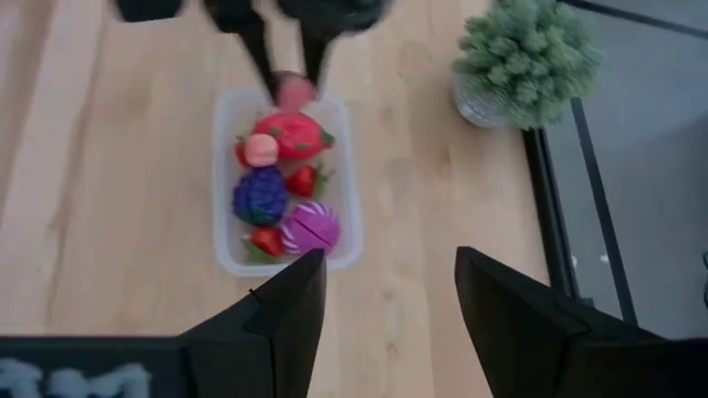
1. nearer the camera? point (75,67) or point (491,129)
Point (75,67).
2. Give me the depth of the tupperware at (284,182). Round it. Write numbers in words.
Thirteen inches.
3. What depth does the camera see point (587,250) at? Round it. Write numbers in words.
Fifty-nine inches.
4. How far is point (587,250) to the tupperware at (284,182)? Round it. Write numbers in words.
Sixty-two inches.
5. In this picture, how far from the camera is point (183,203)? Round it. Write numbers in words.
Thirteen inches.
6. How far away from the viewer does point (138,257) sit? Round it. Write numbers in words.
Twelve inches.
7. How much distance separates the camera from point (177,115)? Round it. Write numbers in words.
Fourteen inches.
